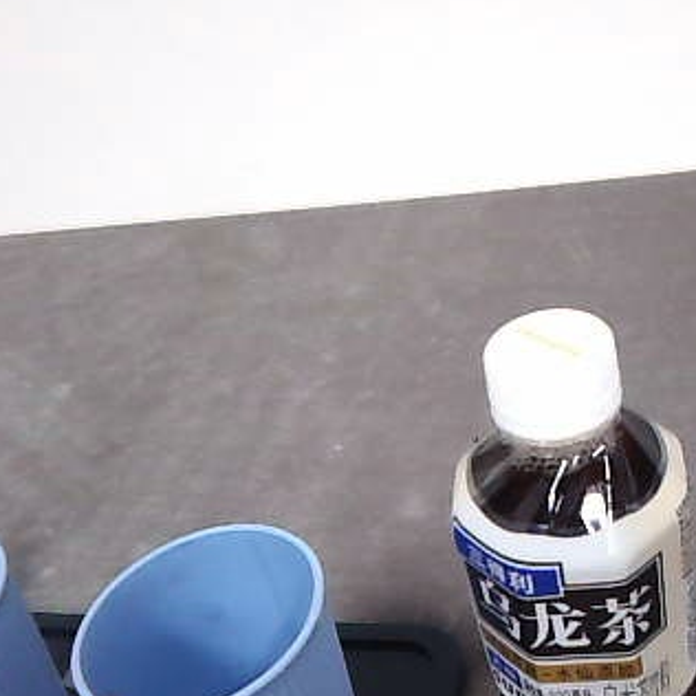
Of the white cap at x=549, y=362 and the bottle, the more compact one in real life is the white cap.
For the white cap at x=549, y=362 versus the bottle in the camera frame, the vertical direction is up.
